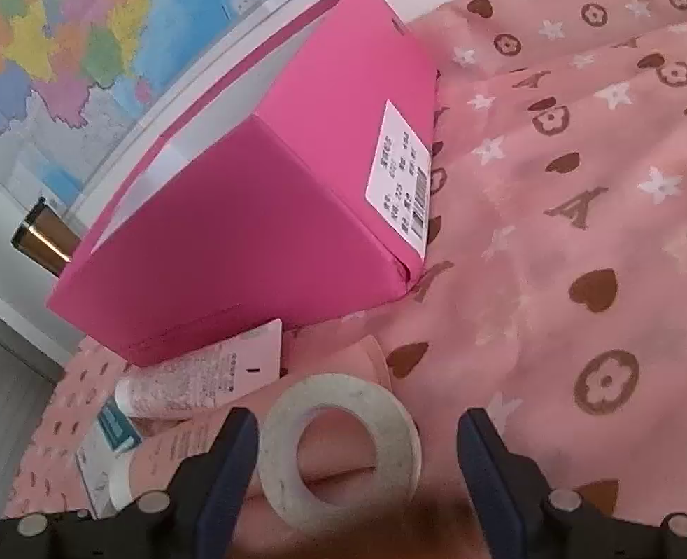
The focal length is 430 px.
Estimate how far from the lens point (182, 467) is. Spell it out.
nine centimetres
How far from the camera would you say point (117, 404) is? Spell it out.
twenty-seven centimetres
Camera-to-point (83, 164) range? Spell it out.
fifty-seven centimetres
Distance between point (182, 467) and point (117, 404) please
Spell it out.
twenty-two centimetres
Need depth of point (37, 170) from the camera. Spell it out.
sixty centimetres
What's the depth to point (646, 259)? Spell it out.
twelve centimetres
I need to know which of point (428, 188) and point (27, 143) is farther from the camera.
point (27, 143)
